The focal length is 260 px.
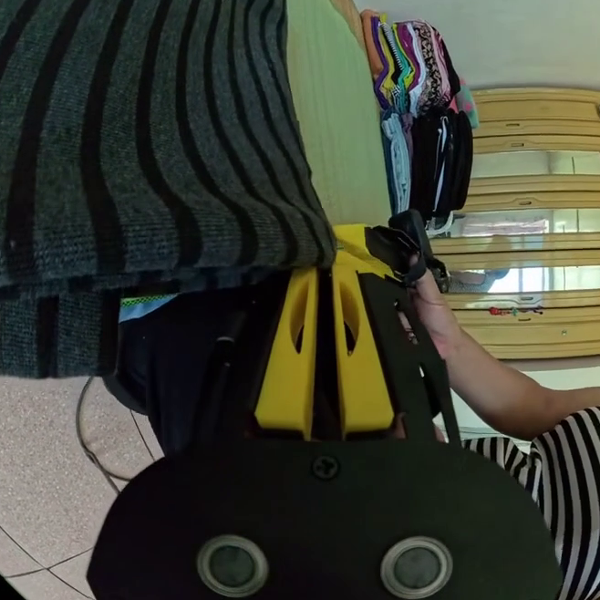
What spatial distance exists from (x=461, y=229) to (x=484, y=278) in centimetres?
37.6

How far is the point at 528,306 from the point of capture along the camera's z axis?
1.31 meters

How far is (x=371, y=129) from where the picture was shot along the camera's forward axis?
2.203 feet

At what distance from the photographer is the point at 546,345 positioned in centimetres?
127.6

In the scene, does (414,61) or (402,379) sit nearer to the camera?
(402,379)

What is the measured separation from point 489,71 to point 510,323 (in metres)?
1.67

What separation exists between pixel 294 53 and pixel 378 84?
67.0cm

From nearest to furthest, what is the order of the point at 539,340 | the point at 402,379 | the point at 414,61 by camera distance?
the point at 402,379, the point at 414,61, the point at 539,340

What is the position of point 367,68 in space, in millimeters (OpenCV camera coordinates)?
(225, -836, 669)

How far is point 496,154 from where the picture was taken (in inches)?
46.06

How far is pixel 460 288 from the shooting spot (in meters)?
1.55

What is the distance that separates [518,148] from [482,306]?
3.662ft

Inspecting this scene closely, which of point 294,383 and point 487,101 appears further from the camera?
point 487,101

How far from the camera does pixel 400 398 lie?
0.07 m

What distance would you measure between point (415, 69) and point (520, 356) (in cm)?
190.2

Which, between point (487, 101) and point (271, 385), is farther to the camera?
point (487, 101)

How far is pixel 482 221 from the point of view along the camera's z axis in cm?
134.7

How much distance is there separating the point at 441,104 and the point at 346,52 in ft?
1.55

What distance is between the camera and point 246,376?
76 millimetres

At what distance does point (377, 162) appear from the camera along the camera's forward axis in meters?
0.71

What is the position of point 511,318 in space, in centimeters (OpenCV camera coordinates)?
(143.7, 16.2, 138.2)

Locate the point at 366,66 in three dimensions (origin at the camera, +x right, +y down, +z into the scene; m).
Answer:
(0.220, -0.839, 0.659)

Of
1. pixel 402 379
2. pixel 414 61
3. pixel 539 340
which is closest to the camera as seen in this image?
pixel 402 379
